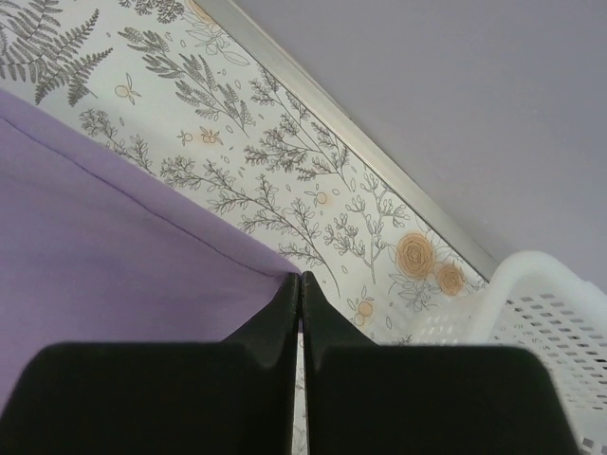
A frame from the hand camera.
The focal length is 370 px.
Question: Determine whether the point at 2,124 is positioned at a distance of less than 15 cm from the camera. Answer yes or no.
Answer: no

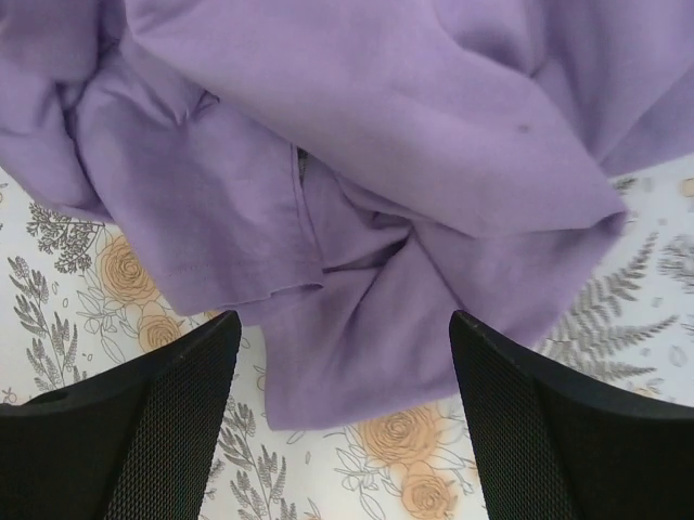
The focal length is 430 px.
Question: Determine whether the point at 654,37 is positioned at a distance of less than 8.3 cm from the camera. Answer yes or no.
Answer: no

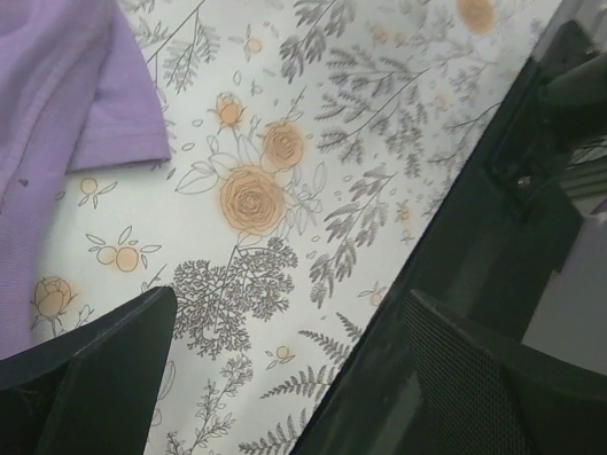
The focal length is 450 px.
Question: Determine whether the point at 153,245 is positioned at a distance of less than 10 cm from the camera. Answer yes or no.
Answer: no

